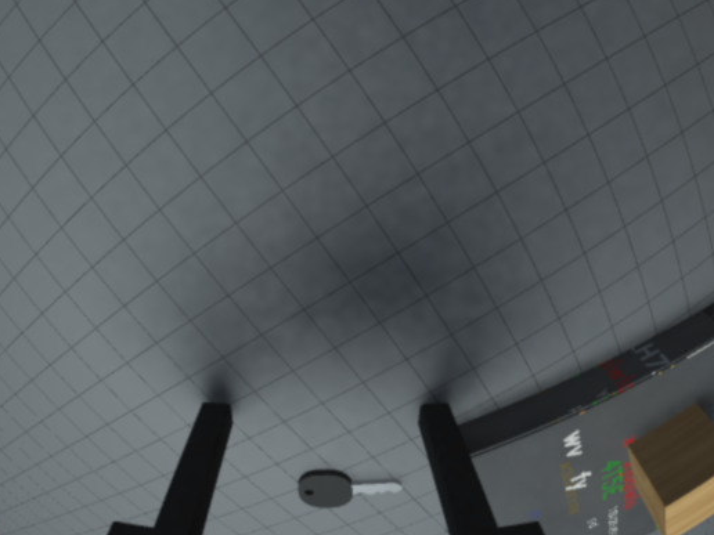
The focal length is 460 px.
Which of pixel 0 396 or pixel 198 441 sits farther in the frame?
pixel 0 396

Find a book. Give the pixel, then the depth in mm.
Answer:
[617,402], 147 mm

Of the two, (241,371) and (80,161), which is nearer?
(80,161)

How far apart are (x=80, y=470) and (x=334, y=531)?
0.13m

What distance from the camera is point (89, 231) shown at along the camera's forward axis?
0.444 ft

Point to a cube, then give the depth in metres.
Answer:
(684,472), 0.131 metres

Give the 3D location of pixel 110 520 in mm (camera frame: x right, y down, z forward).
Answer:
(-134, 141, 200)

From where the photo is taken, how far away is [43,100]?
117 millimetres

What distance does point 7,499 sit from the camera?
0.659 feet

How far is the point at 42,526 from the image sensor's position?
210mm

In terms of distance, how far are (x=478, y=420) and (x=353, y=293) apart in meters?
0.07

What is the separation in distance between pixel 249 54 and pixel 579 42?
0.10m

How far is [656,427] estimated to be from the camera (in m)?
0.15

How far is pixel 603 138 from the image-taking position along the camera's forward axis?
5.01 inches

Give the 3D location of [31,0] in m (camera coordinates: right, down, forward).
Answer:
(-0.104, -0.086, 0.103)

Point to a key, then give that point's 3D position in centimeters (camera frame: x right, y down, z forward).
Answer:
[338, 487], at (-0.7, 9.3, 17.9)

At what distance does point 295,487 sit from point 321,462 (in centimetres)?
2.1

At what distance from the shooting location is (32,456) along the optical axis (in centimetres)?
18.2

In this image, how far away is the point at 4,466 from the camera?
187mm
